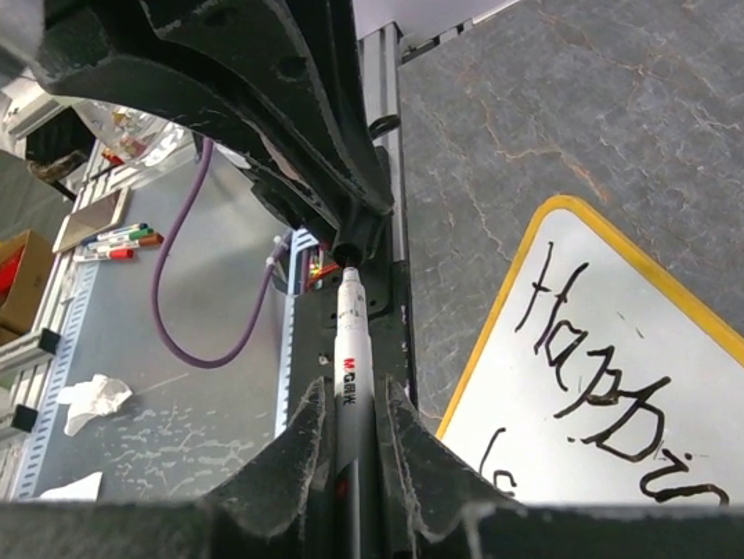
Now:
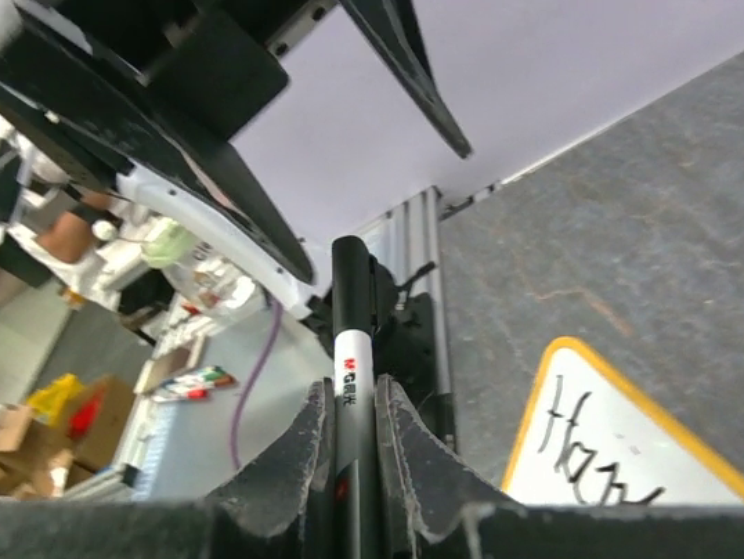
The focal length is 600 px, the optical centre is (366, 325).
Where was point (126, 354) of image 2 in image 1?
[47, 210]
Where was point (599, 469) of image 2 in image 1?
[589, 353]
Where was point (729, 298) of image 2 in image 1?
[724, 164]
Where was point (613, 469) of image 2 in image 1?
[607, 354]
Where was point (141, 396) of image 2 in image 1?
[61, 255]
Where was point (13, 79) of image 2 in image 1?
moved
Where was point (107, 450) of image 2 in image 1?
[29, 311]
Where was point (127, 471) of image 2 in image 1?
[46, 336]
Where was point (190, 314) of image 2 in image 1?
[111, 165]
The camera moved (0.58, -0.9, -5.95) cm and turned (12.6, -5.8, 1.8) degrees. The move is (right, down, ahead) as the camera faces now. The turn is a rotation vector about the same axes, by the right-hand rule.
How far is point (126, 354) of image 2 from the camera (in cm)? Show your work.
In image 1: (47, 210)
Lens distortion: small
Corrected for the turn = (47, 210) rotated by (-12.6, 5.8, -1.8) degrees = (124, 354)
Parallax in x = 124 − 126 = -2 px, too small to triangulate
Depth ≈ 345.4 cm
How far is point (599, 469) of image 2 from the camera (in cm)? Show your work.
In image 1: (589, 353)
Lens distortion: small
Corrected for the turn = (589, 353) rotated by (-12.6, 5.8, -1.8) degrees = (674, 485)
Parallax in x = 674 − 599 = 75 px
Pixels from centre = 674 − 366 = 308 px
Depth = (focal length × move right − pixels from centre × move ahead) ÷ parallax = (600 × 0.58 − 308 × (-5.95)) ÷ 75 = (348 − (-1832.6)) ÷ 75 = 2180.6 ÷ 75 = 29.1 cm
